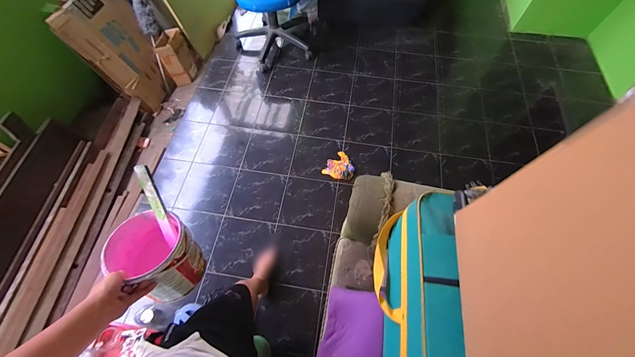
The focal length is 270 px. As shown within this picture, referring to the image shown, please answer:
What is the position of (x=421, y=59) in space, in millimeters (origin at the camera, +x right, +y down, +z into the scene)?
(791, -905, 2084)

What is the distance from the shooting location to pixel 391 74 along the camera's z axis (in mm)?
2027

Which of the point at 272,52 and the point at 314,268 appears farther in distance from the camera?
the point at 272,52

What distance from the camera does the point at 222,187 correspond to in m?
1.595

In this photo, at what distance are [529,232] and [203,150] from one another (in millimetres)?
1682

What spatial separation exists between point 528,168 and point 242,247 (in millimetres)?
1300

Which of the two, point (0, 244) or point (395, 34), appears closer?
point (0, 244)

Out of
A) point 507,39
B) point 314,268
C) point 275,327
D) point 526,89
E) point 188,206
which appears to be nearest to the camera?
point 275,327

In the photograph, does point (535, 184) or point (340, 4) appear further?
point (340, 4)

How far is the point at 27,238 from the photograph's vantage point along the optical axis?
139.5 cm

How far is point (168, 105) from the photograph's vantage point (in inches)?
80.70

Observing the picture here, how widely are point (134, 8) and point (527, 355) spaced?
2484 mm

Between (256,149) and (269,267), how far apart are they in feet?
2.386

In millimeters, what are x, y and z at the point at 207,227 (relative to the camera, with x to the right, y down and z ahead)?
(-588, 264, 1474)

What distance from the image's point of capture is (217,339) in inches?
27.20

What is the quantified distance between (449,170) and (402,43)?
3.826 ft

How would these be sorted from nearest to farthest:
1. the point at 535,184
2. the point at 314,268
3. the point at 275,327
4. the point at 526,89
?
the point at 535,184 < the point at 275,327 < the point at 314,268 < the point at 526,89

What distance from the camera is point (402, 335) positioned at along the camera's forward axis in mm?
642

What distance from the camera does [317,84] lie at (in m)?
1.973

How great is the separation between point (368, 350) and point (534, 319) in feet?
1.482

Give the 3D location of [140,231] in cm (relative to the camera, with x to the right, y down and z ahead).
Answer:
(-47.9, 14.4, 74.4)

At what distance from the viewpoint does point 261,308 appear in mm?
1306

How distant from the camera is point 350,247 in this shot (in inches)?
42.09
